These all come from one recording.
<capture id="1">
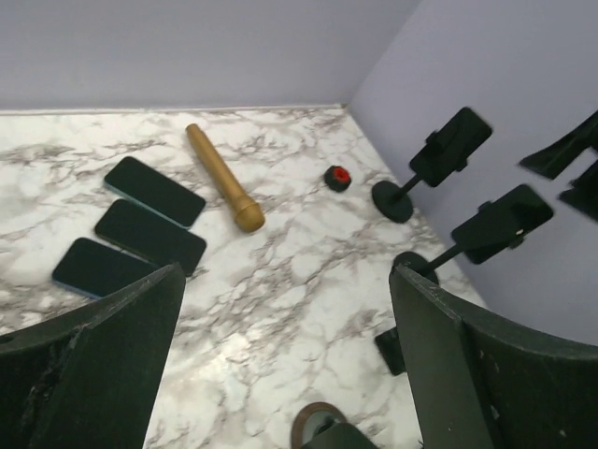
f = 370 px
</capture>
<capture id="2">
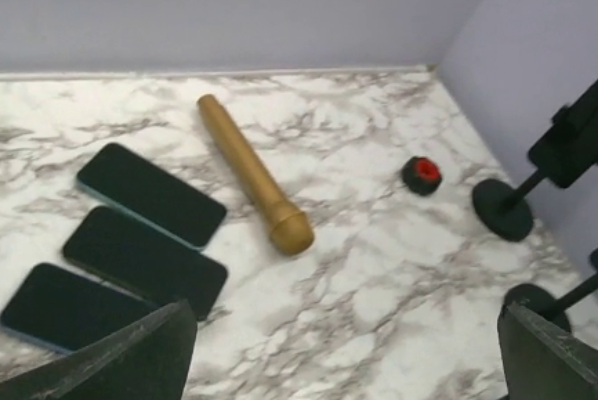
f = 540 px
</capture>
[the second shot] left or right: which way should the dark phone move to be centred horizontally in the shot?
right
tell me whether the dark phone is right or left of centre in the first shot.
left
